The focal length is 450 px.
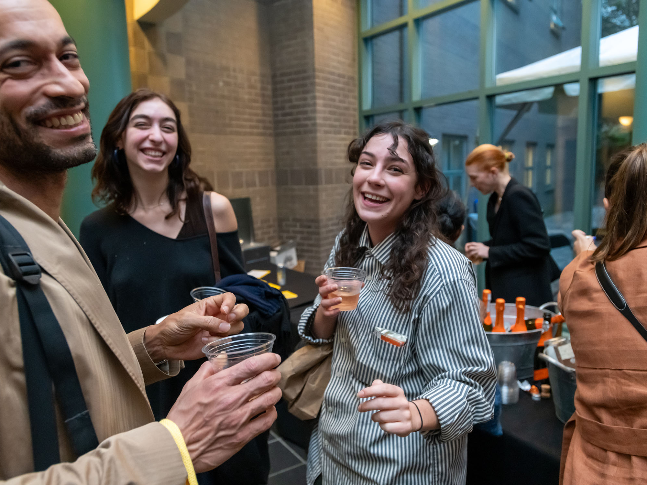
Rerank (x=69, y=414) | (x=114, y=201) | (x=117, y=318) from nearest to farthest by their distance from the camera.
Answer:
(x=69, y=414) < (x=117, y=318) < (x=114, y=201)

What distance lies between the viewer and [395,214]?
1.70 metres

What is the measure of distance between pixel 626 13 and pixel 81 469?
614cm

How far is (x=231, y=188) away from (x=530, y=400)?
621 cm

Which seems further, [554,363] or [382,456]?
[554,363]

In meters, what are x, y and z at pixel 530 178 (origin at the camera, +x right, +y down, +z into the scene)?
(2.73, -0.85, 6.04)

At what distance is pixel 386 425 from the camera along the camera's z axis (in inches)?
49.7

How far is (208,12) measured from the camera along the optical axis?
698 centimetres

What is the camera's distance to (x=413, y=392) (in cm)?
151

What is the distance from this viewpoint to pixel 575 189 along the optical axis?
532cm

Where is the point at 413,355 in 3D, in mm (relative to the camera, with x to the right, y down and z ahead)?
(303, 382, 1533)

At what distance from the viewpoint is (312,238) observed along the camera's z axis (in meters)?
7.90

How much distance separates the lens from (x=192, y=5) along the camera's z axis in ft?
22.2

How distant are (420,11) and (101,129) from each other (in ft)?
17.0

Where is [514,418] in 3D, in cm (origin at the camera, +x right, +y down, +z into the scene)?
(80, 74, 191)

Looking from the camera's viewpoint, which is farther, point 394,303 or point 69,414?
point 394,303

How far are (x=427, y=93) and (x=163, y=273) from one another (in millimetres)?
6255

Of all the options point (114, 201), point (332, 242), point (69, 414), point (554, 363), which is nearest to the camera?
point (69, 414)

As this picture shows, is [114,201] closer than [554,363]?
No

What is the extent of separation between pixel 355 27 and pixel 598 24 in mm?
4082

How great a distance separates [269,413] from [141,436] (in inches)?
11.9

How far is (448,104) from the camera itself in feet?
22.7

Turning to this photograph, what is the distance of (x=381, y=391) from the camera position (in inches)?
49.6
